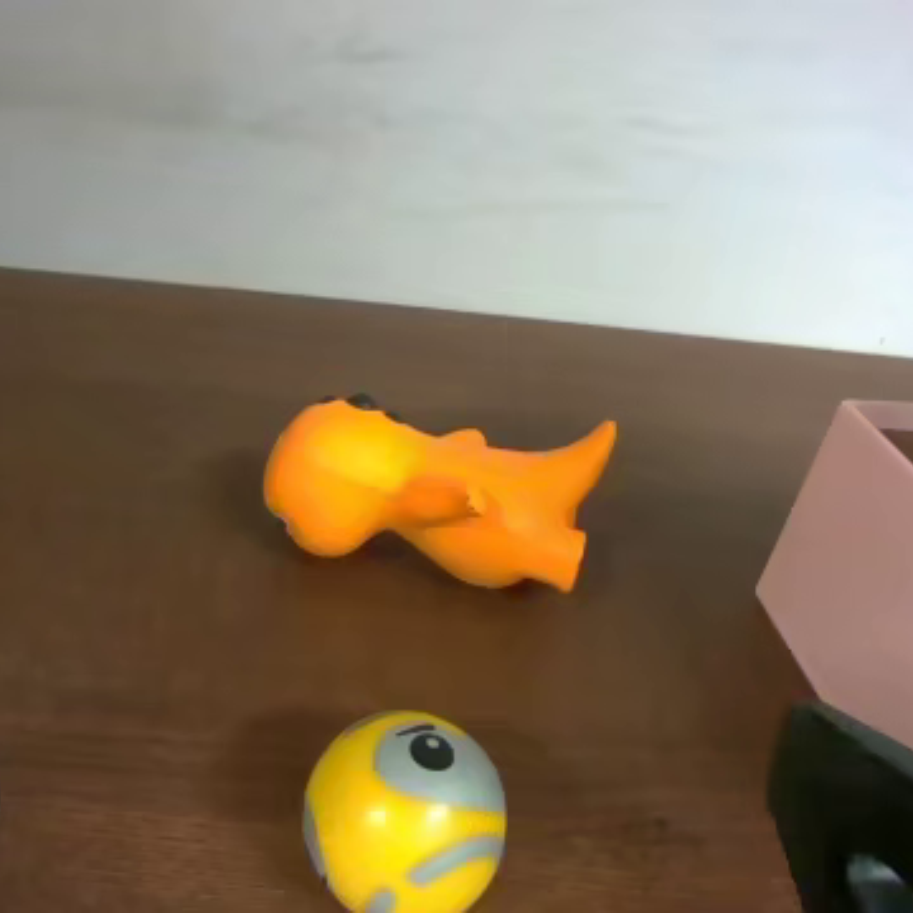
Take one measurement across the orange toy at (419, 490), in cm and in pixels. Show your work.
Physical size ≈ 12.8 cm
Edges: (268, 475), (575, 507)
Apparent size = √((575 - 268)² + (507 - 475)²) = 309 px
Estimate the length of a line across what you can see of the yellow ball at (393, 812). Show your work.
Physical size ≈ 5.4 cm
Edges: (305, 812), (503, 812)
Apparent size = 503 - 305 = 198 px
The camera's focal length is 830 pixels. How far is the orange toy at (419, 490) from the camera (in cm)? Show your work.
Distance = focal length × physical size / apparent size = 830 × 12.8 / 309 = 34.4 cm
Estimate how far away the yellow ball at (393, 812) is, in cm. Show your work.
Distance = focal length × physical size / apparent size = 830 × 5.4 / 198 = 22.6 cm
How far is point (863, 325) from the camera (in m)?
0.615
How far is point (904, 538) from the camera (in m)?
0.290
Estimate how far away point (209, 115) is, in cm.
55.1
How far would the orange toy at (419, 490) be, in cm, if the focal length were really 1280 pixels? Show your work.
Distance = focal length × physical size / apparent size = 1280 × 12.8 / 309 = 53.0 cm
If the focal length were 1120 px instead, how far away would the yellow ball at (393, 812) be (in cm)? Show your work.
Distance = focal length × physical size / apparent size = 1120 × 5.4 / 198 = 30.5 cm
